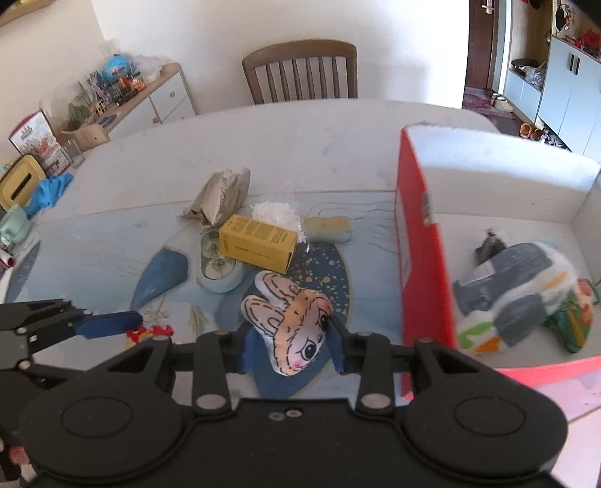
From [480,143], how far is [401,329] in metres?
0.194

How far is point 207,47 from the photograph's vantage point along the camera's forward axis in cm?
92.1

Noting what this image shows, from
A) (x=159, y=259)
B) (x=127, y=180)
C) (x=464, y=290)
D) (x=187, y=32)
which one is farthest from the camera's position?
(x=187, y=32)

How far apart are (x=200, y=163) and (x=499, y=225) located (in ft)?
1.479

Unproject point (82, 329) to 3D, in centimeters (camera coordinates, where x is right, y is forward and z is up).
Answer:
(-15.8, 16.0, -5.4)

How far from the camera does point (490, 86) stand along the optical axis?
197.7cm

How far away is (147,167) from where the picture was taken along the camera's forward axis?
0.475 meters

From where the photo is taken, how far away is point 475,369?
66mm

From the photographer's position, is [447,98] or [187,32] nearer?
[187,32]

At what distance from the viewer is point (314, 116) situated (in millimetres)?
470

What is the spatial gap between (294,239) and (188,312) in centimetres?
13.1

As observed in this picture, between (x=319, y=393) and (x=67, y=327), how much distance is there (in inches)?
8.02

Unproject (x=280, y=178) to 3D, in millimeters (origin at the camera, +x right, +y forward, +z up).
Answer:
(-19, 373, 107)

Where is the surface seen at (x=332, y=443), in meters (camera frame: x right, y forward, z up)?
(0.008, 0.045, -0.036)

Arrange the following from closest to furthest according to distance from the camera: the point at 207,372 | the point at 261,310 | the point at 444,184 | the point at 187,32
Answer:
the point at 207,372
the point at 261,310
the point at 444,184
the point at 187,32

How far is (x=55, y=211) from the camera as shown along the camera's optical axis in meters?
0.485

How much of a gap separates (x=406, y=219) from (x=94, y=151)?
840 millimetres

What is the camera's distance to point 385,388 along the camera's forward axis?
6.3 centimetres

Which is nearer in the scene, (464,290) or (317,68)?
(464,290)

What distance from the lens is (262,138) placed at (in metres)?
0.450

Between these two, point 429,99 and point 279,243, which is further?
point 429,99

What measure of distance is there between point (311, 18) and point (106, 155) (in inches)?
35.93

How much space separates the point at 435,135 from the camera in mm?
218
